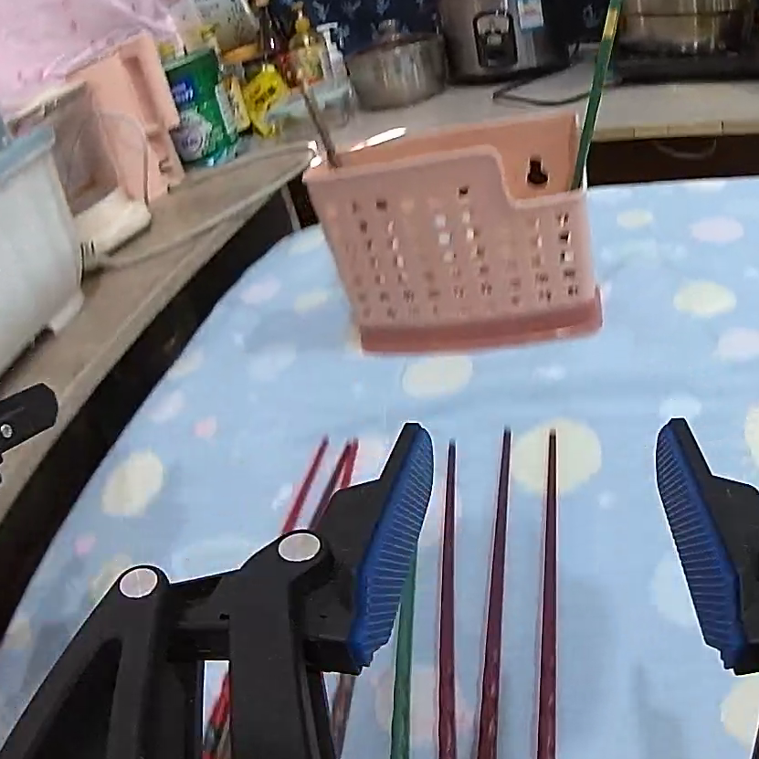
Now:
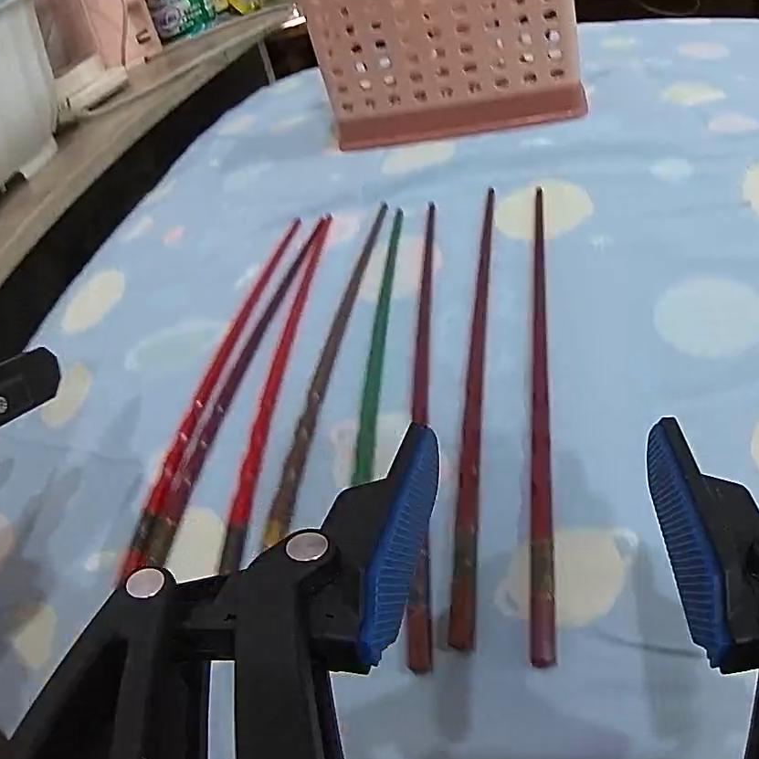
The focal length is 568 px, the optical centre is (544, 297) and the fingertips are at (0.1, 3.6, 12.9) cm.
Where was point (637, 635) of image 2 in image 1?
out of view
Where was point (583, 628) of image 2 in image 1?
out of view
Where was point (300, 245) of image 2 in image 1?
[329, 469]
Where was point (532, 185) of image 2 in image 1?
[545, 427]
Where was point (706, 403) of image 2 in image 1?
[688, 670]
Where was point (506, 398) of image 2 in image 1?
[519, 660]
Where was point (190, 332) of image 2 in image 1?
[229, 547]
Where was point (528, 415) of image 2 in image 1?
[537, 676]
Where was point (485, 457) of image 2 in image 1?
[502, 712]
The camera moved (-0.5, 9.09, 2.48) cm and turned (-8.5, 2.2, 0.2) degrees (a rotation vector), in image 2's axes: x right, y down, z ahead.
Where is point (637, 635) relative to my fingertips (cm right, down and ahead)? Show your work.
Same point in image 1: out of view, so can't triangulate
Depth by eye ≈ 14.1 cm
Right of the camera ≈ 2.7 cm
Down from the camera ≈ 9.7 cm
Offset = (right, down, depth) - fingertips = (2.7, 9.7, 14.1) - (0.1, 3.6, 12.9) = (2.6, 6.1, 1.2) cm
Would closing now pinch that exact spot? no
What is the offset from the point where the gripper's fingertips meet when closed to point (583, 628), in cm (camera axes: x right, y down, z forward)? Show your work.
Same point in image 1: out of view, so can't triangulate
Depth by eye ≈ 14.5 cm
Right of the camera ≈ 1.1 cm
Down from the camera ≈ 9.7 cm
Offset = (right, down, depth) - fingertips = (1.1, 9.7, 14.5) - (0.1, 3.6, 12.9) = (1.0, 6.1, 1.6) cm
Would closing now pinch that exact spot? no
